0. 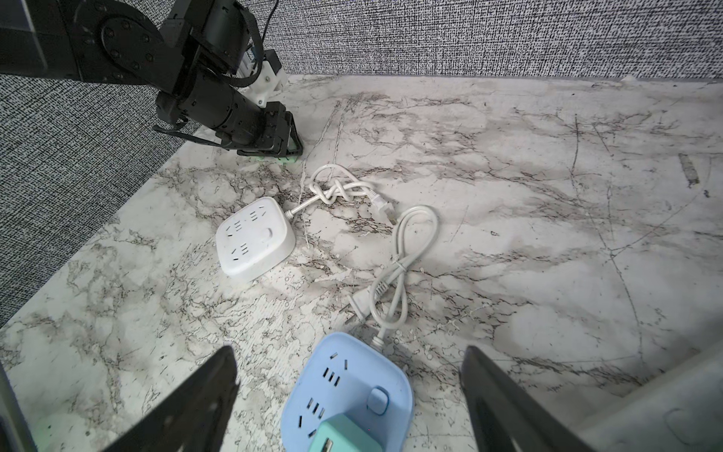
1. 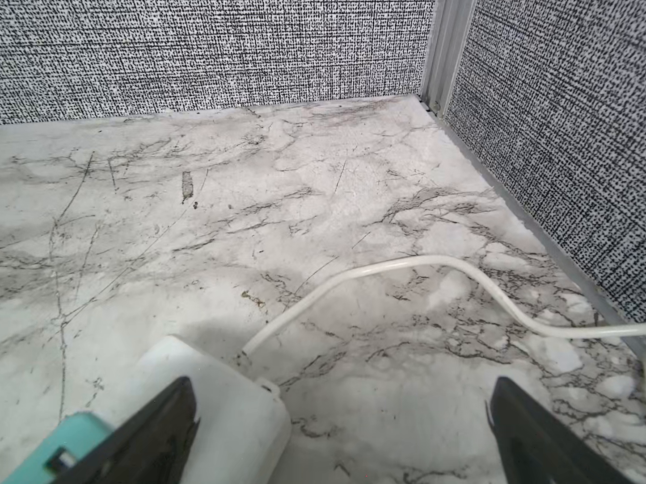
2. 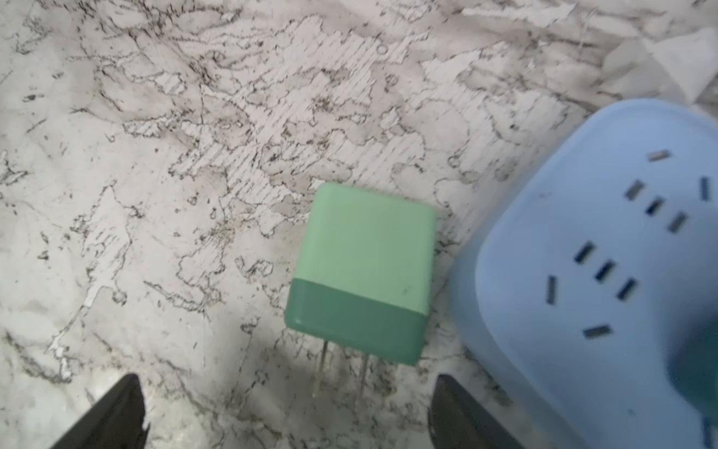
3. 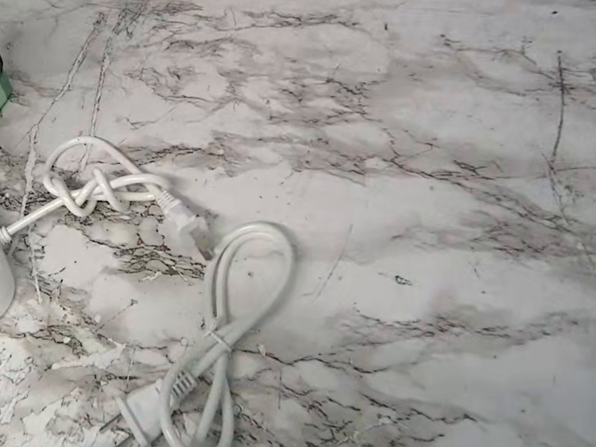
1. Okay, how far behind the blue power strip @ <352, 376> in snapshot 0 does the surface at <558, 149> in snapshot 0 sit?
107 mm
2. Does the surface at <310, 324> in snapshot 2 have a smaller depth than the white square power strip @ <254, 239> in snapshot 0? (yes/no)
yes
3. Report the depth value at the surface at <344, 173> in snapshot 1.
309 mm
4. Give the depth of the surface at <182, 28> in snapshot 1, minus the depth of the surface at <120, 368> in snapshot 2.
242 mm
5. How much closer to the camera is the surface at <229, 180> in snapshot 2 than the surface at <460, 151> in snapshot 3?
251 mm
